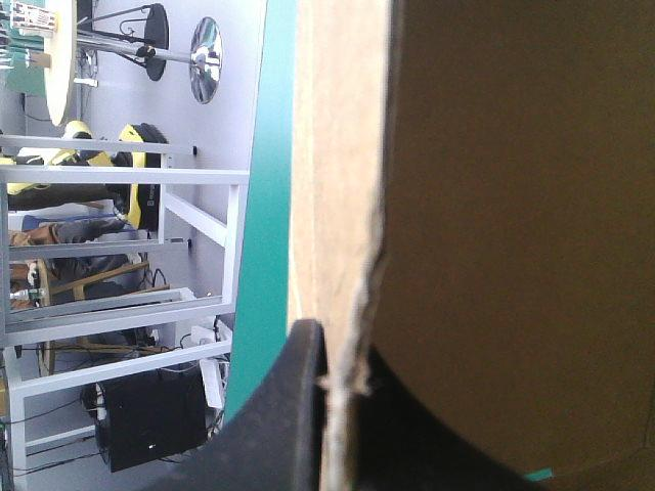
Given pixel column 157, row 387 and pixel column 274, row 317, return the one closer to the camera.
pixel column 274, row 317

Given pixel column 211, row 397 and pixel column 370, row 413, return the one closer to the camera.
pixel column 370, row 413

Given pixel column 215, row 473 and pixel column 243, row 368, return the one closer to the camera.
pixel column 215, row 473

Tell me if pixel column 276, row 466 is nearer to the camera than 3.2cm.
No.

